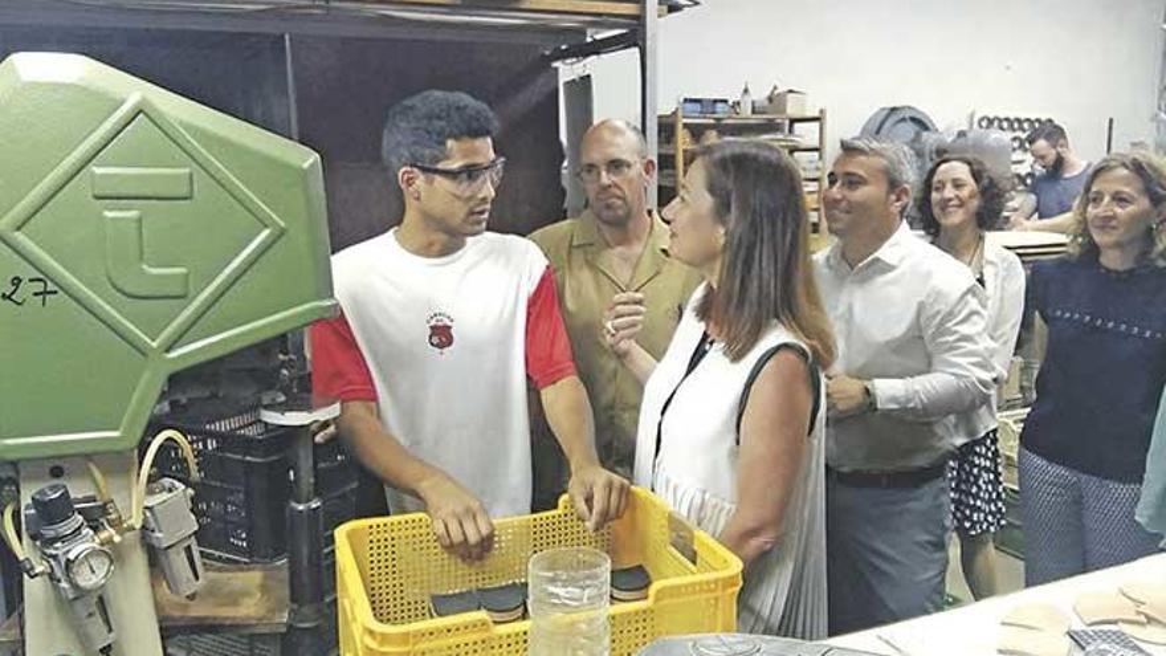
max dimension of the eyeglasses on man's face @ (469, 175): 0.5 feet
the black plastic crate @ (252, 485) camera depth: 8.8 feet
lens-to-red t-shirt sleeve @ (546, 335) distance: 8.3 feet
